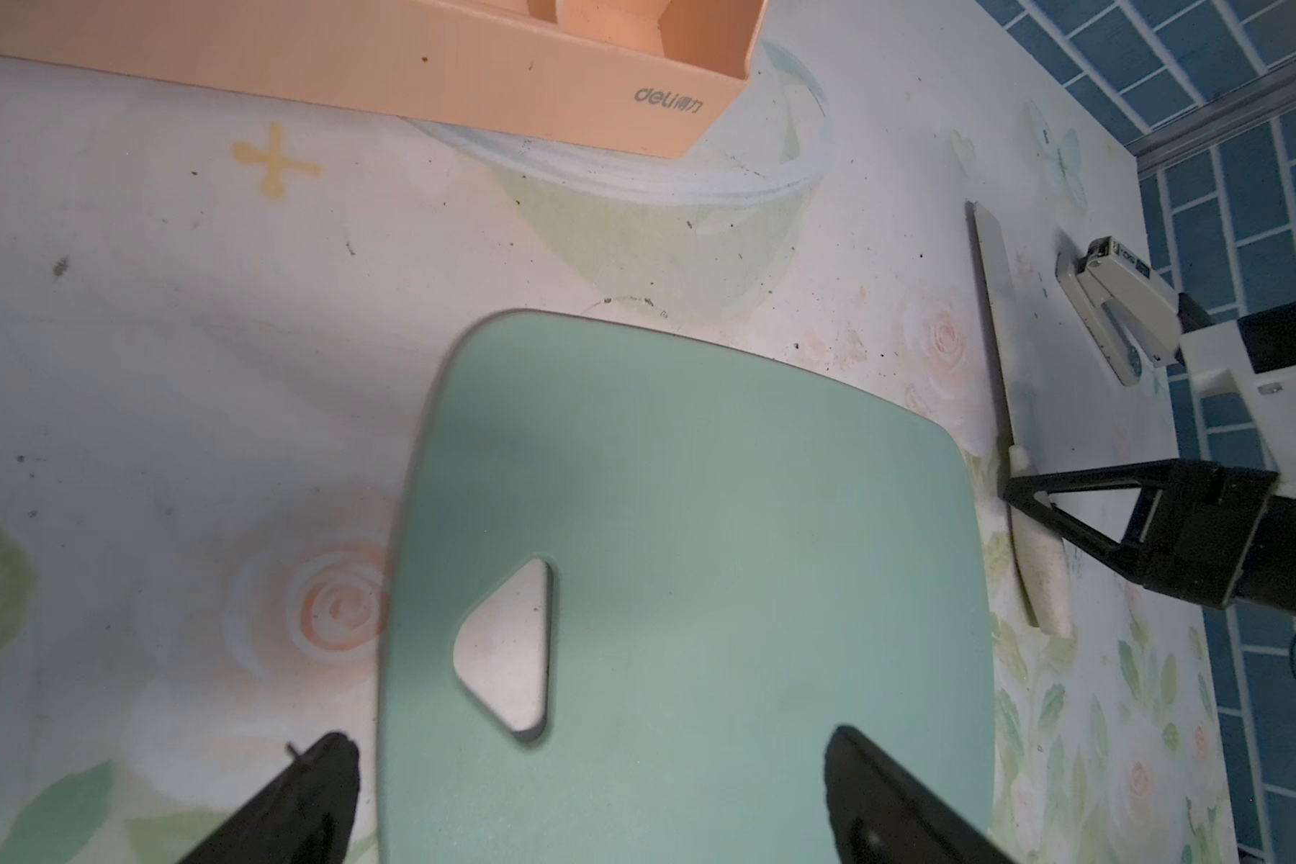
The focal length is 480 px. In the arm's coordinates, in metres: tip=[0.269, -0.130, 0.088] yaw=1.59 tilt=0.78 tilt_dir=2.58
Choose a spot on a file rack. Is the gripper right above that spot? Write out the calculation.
File rack: pixel (438, 67)
Where the gripper would land: (485, 648)
Offset right in the image ≈ -0.029 m
Offset up in the image ≈ 0.169 m
Image right, in the arm's axes = (cos(yaw), sin(yaw)) = (cos(1.59), sin(1.59)) = (-0.019, 1.000)
Image up, in the arm's axes = (-sin(yaw), cos(yaw)) = (-1.000, -0.019)
Move = offset right × image right + offset up × image up = -0.029 × (-0.019, 1.000) + 0.169 × (-1.000, -0.019) = (-0.168, -0.032) m
Goal = tip + move = (0.269, -0.130) + (-0.168, -0.032) = (0.101, -0.162) m
Distance to move = √((-0.168)² + (-0.032)²) = 0.171 m
Lined up (within 0.02 m)? 0.171 ≥ 0.02, so no
